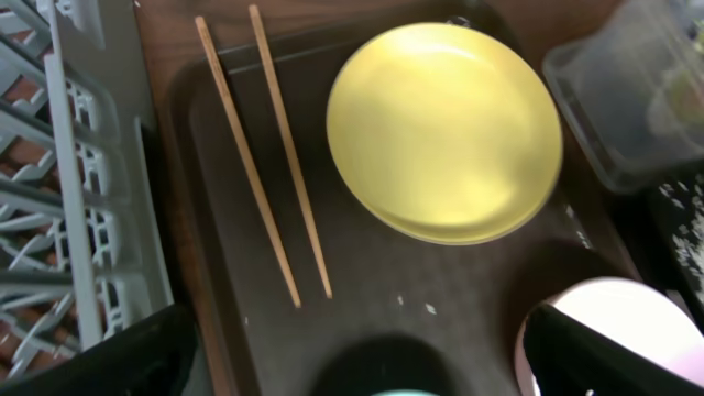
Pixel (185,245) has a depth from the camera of 0.256 meters.
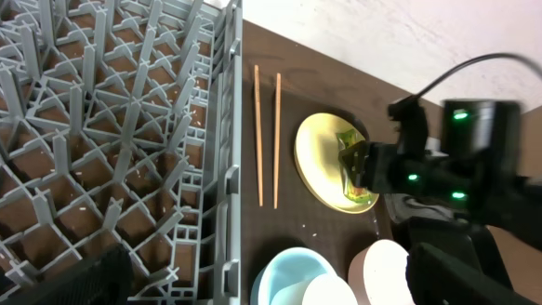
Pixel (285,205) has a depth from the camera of 0.444 meters.
